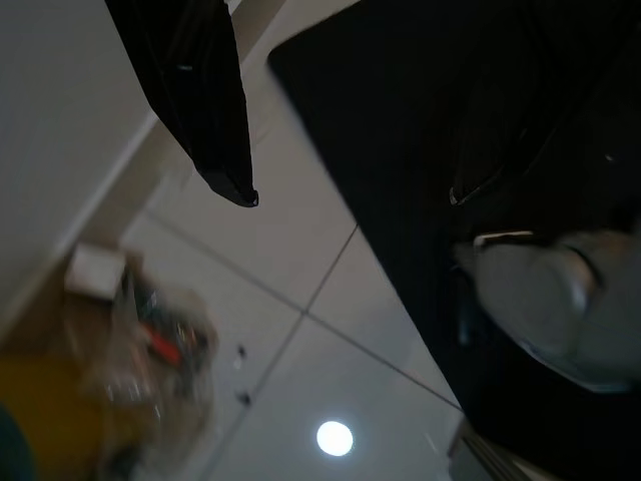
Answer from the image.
Query: What's the camera's distance to the pale tiled floor located at (271,332) in cm? Format: JSON
Result: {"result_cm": 64.6}
Query: Is pixel (340,210) or pixel (224,30) the nearer one? Format: JSON
Result: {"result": "pixel (224,30)"}
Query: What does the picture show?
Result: A dim, blurry view past two dark gripper fingers shows a black surface with a greyish object on it, above a pale tiled floor with a clear plastic bag and other clutter at the lower left.
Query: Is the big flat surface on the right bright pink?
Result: No, it's black.
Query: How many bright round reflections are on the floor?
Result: There is one bright round reflection on the floor.
Query: please estimate depth for pixel (288,41)
Report lengths in cm. Format: JSON
Result: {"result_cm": 74.2}
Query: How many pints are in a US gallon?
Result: There are eight pints in a US gallon.
